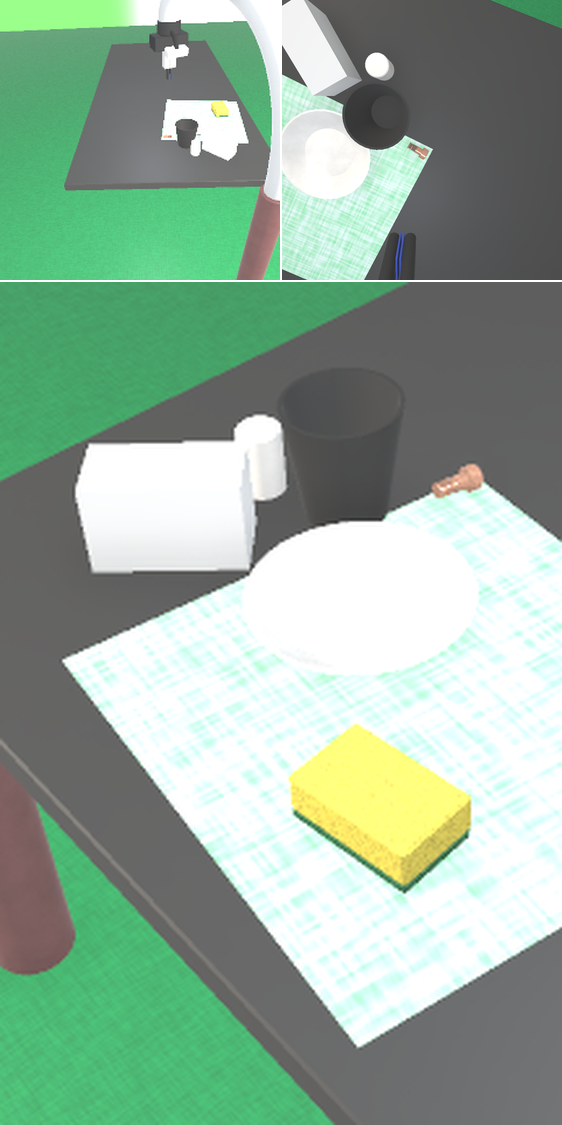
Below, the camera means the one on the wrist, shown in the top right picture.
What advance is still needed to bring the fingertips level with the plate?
25.3 centimetres
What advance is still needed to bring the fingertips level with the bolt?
24.0 centimetres
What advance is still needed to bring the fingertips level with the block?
18.9 centimetres
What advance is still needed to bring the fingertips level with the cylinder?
20.4 centimetres
